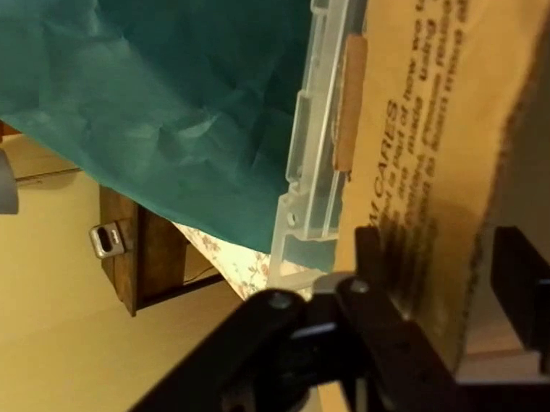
Prompt: Can you see whether the surface at column 212, row 298 or the surface at column 488, row 184 is farther from the camera? Answer in a sentence.
Response: That's the surface at column 212, row 298.

Prompt: From the surface at column 327, row 222, how far is the surface at column 212, row 298? (Unit: cm) Tell me briefly.
Response: 237.0 cm or so.

Prompt: Is the surface at column 68, row 126 less than 40 cm away from where the picture was taken?
Response: Yes.

Prompt: how far is the surface at column 488, row 184 from the surface at column 68, row 126 in real life
(Unit: cm) Tell me briefly.
Response: Looks like 20.6 cm.

Prompt: Please compare the surface at column 201, row 270 and the surface at column 242, row 258 and say which is nearer to the camera. Answer in a sentence.
Response: That's the surface at column 242, row 258.

